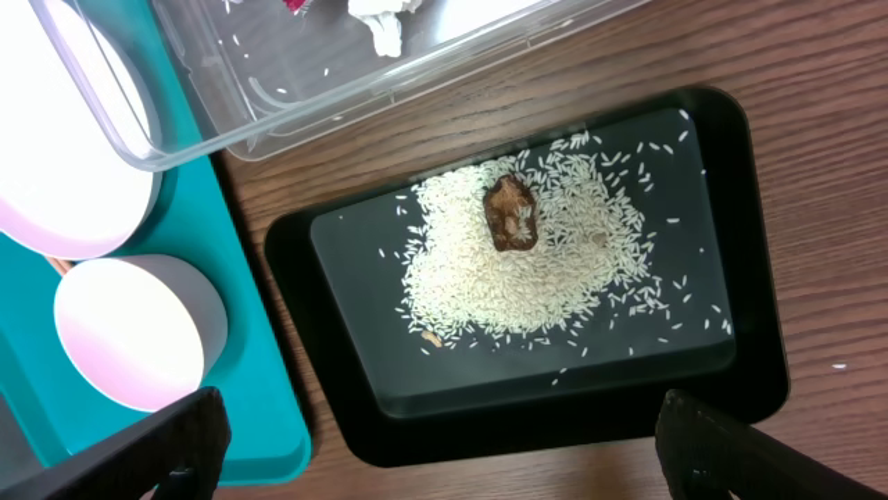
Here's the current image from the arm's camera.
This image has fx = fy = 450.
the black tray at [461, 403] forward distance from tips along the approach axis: 18 cm
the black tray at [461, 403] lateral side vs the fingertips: Right
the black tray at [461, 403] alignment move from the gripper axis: 1 cm to the right, 17 cm down
